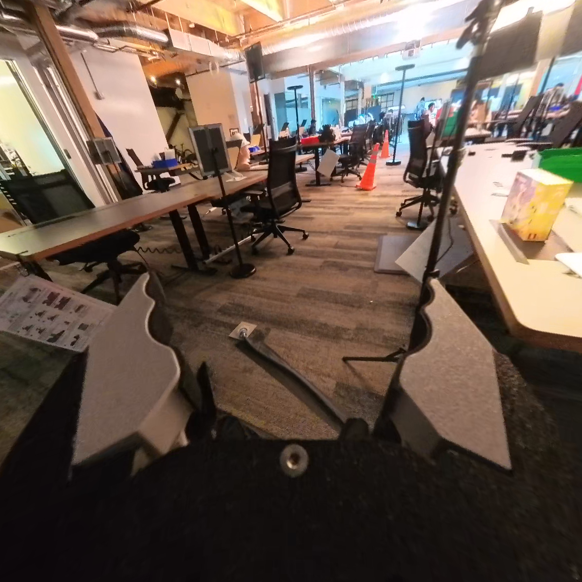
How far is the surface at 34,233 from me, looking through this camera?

1.43 meters.

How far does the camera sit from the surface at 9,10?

2.92 meters.

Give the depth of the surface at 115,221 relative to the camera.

1.48 meters.

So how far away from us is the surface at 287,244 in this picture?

2.51 meters.

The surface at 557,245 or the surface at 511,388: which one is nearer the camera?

The surface at 511,388.

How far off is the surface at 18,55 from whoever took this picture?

3.69 meters.

